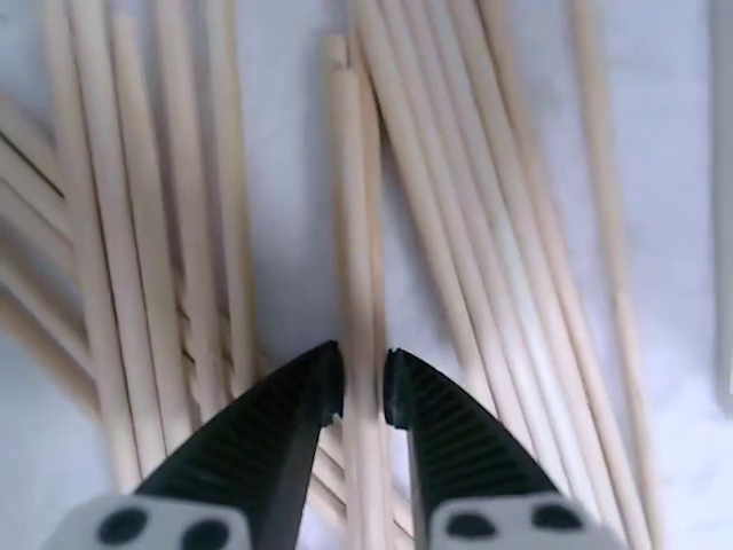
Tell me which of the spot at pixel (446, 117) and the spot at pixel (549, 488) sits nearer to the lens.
the spot at pixel (549, 488)
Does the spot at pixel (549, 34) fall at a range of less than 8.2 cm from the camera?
no
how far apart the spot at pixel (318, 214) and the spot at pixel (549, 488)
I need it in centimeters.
about 7.8 cm
